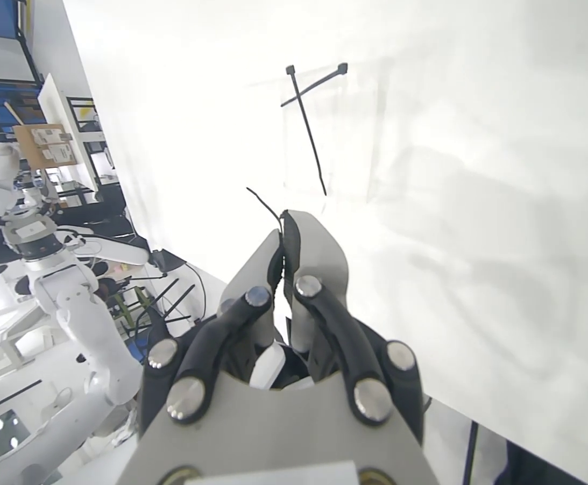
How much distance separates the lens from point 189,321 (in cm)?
304.8

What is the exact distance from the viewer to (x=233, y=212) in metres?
0.323

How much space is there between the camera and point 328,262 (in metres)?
0.091

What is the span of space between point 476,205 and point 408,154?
0.050 meters

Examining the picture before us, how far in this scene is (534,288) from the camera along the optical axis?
14.2cm

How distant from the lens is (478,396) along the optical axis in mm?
186

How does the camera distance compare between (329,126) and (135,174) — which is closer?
(329,126)

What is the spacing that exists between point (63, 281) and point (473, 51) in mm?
717

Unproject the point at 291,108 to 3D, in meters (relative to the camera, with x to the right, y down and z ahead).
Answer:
(-0.001, -0.119, 0.207)

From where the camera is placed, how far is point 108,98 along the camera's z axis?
496 millimetres

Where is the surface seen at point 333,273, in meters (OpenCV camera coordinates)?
(0.015, 0.011, 0.089)

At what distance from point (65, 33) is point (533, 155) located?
3891mm

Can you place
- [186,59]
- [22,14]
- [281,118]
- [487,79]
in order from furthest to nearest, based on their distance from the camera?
[22,14] > [186,59] > [281,118] > [487,79]

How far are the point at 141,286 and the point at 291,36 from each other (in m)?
4.456

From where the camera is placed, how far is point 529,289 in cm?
14.4

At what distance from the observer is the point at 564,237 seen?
12.6cm

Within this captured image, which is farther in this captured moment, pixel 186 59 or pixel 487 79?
pixel 186 59
